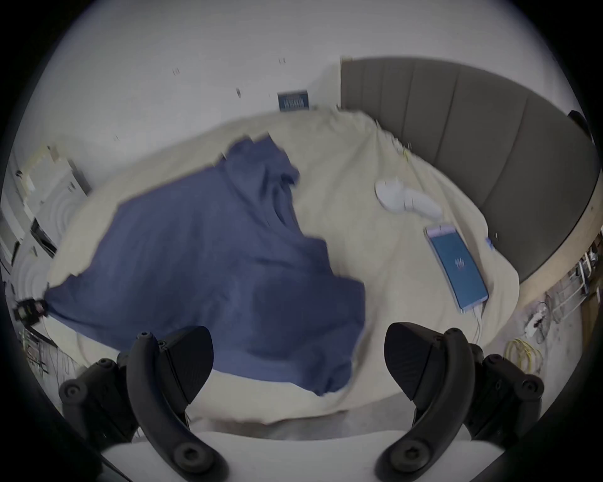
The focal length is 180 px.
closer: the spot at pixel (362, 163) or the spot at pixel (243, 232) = spot at pixel (243, 232)
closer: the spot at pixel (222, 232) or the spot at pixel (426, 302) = spot at pixel (426, 302)
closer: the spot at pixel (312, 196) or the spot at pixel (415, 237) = spot at pixel (415, 237)
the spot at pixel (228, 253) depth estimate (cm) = 24.9
